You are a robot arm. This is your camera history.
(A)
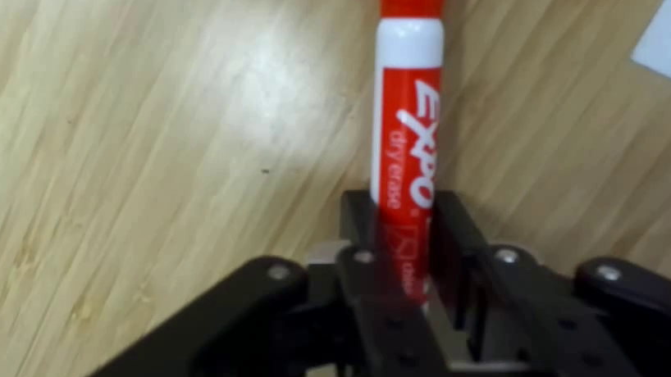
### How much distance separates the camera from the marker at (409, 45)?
14.2 cm

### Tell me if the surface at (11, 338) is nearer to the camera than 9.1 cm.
no

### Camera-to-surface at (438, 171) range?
17.0 cm

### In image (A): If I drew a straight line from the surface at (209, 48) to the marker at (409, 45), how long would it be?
5.6 cm

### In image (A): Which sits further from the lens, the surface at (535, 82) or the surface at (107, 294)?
the surface at (107, 294)

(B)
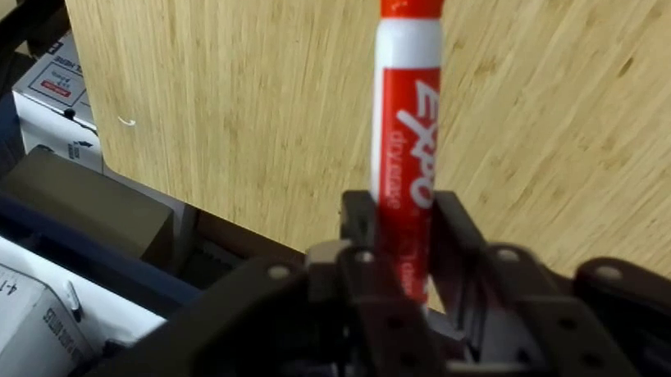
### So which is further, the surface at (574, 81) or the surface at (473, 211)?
the surface at (473, 211)

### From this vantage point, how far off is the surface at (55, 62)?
96.9 cm

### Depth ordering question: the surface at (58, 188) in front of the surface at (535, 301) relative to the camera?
no

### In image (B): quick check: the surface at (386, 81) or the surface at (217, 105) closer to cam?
the surface at (386, 81)

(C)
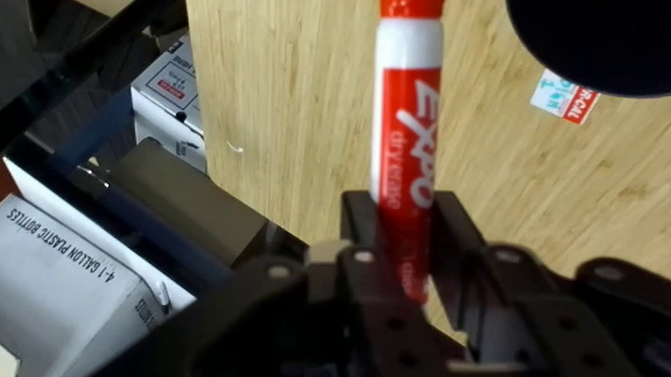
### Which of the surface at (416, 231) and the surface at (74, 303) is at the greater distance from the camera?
the surface at (74, 303)

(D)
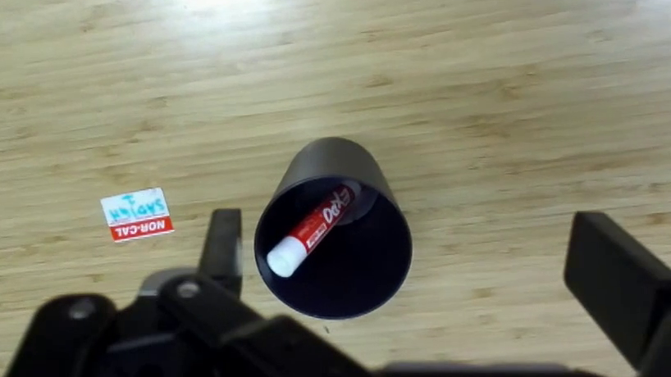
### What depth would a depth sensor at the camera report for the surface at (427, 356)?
50.6 cm

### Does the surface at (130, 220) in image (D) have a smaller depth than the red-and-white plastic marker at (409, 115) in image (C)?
no

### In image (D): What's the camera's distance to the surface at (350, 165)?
35.6 cm

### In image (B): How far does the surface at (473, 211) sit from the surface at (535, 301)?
54.1 cm

